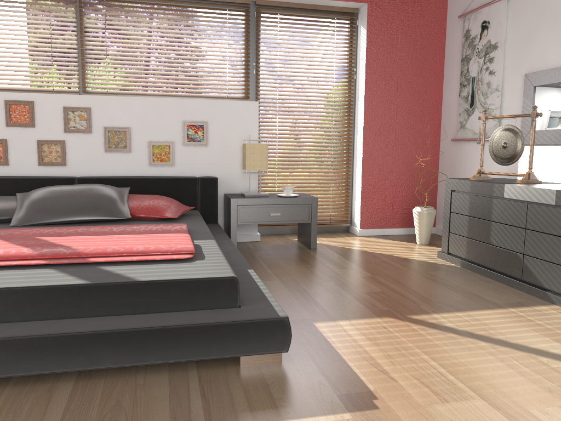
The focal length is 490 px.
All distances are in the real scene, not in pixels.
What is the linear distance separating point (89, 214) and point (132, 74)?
1557 millimetres

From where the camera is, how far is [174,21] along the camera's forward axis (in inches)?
165

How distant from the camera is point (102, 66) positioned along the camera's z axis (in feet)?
13.3

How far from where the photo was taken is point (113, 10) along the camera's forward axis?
4010 millimetres

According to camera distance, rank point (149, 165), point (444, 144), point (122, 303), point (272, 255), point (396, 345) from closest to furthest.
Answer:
1. point (122, 303)
2. point (396, 345)
3. point (272, 255)
4. point (149, 165)
5. point (444, 144)

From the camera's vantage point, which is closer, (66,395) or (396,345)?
(66,395)

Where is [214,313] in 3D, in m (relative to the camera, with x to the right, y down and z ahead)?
(-0.25, 0.39, 1.83)

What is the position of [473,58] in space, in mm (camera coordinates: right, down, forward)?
(1641, -1291, 4140)

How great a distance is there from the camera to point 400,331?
2.18m

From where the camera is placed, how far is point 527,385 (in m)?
1.69

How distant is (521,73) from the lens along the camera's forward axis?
11.8ft

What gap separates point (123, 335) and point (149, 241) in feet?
2.34

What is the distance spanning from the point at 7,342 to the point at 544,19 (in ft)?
12.2

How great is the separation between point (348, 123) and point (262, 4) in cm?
132

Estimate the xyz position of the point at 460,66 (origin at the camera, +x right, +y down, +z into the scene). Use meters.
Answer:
(1.61, -1.29, 4.34)

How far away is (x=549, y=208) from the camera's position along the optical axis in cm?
265

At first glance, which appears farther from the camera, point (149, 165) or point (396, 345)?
point (149, 165)

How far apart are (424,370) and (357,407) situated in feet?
1.29

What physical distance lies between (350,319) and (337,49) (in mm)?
2984

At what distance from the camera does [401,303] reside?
258 cm

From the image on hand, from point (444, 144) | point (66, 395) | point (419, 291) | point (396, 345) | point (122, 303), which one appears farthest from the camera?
point (444, 144)

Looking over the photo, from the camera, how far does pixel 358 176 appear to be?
460 cm

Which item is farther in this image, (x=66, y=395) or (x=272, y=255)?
(x=272, y=255)
